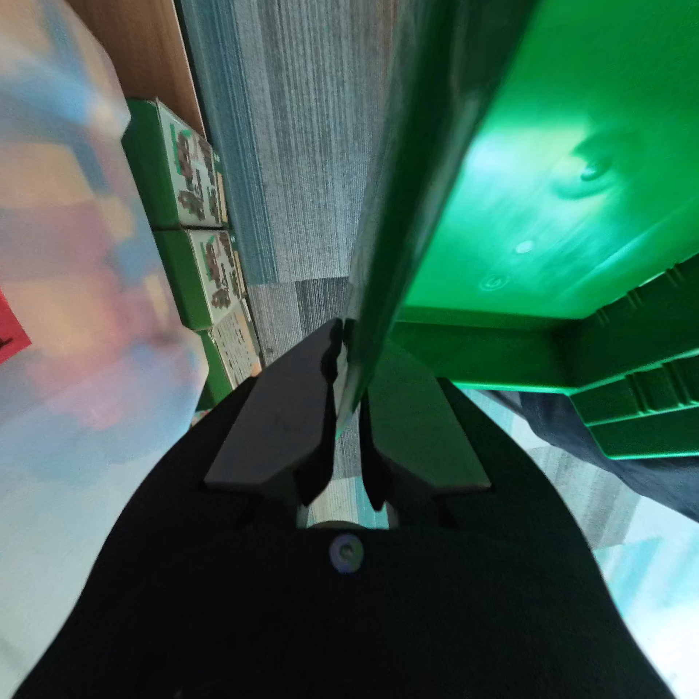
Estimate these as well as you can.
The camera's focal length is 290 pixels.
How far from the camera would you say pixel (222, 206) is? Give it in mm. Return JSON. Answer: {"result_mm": 789}
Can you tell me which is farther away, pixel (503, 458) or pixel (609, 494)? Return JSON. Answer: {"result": "pixel (609, 494)"}
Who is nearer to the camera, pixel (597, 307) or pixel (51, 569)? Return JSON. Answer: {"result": "pixel (51, 569)"}
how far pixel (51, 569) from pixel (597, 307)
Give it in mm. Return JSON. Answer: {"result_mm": 335}
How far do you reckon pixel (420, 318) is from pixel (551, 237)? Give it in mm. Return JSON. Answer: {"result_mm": 85}
